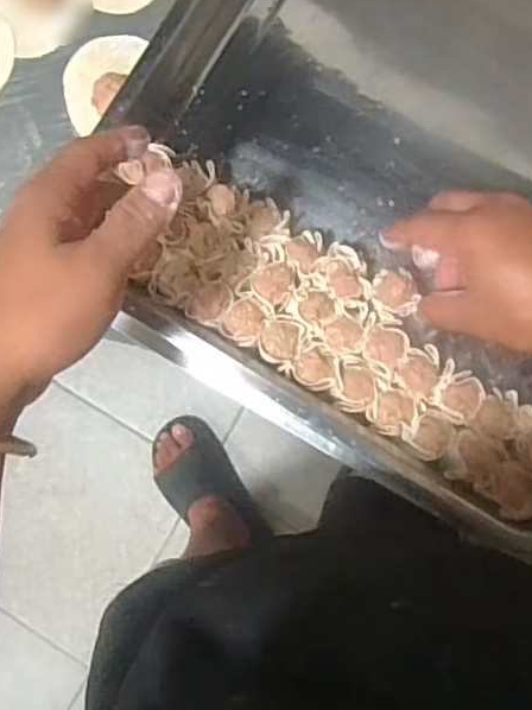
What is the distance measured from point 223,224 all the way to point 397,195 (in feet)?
0.415

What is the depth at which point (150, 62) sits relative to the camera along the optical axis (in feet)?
1.536

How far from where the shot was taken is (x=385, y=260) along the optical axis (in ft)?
1.653

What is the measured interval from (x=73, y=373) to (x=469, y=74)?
32.55 inches

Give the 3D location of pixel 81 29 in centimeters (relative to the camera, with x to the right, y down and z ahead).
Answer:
(-13.6, -24.0, 51.7)

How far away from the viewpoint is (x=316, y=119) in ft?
1.684

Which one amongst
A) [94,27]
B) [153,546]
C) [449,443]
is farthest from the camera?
[153,546]

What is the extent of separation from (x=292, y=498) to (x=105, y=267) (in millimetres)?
1039

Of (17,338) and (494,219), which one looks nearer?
(17,338)

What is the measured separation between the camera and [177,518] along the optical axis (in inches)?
51.44

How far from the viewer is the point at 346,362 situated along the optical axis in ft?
1.549

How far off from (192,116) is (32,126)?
12.1 cm

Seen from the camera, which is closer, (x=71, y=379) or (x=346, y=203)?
(x=346, y=203)

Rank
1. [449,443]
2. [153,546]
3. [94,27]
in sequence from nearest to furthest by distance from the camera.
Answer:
[449,443]
[94,27]
[153,546]

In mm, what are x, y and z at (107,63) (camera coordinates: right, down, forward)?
(-116, -213, 515)

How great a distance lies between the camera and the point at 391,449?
1.531ft

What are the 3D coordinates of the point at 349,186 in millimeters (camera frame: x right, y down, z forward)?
(60, -120, 511)

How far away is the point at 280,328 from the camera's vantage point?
1.552ft

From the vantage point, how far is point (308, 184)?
0.514m

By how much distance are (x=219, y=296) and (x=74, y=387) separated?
0.920 m

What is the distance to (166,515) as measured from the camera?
51.89 inches

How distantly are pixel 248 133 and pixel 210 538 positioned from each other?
822 millimetres

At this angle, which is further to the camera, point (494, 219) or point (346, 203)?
point (346, 203)
